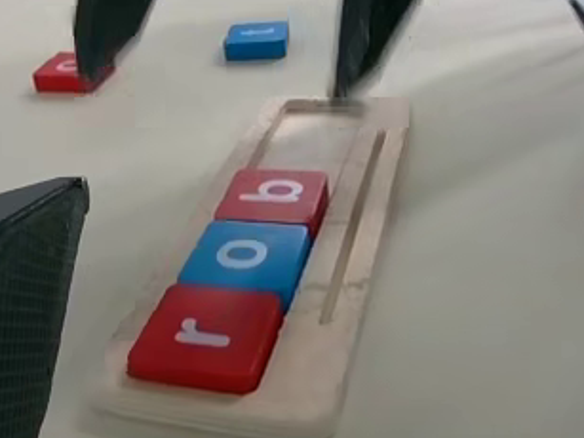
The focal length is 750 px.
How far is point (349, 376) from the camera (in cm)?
17.0
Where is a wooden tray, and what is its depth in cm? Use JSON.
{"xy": [373, 200], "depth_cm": 22.5}
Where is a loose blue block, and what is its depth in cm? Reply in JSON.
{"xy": [253, 42], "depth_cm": 35.5}
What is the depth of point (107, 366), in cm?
17.3
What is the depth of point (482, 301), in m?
0.190
